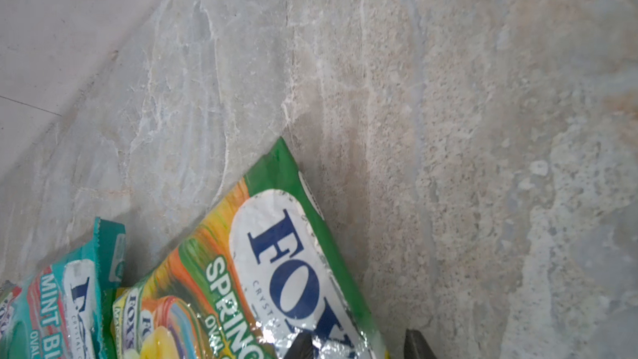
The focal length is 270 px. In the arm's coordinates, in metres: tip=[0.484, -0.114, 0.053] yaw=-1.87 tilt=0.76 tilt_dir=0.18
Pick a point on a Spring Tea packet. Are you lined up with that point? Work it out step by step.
Spring Tea packet: at (216, 295)
Where the gripper would land if it went straight down: (361, 342)
Offset right in the image: about -0.061 m
Offset up in the image: about 0.014 m
Image right, in the arm's axes = (cos(yaw), sin(yaw)) = (cos(-1.87), sin(-1.87)) = (-0.295, -0.956)
Image up, in the arm's axes = (-sin(yaw), cos(yaw)) = (0.956, -0.295)
Move = offset right * image right + offset up * image up = -0.061 * (-0.295, -0.956) + 0.014 * (0.956, -0.295) = (0.031, 0.054) m
Goal = tip + move = (0.484, -0.114) + (0.031, 0.054) = (0.515, -0.060) m
Distance to move = sqrt(0.031^2 + 0.054^2) = 0.062 m
Lined up (within 0.02 m)? 0.062 >= 0.02, so no
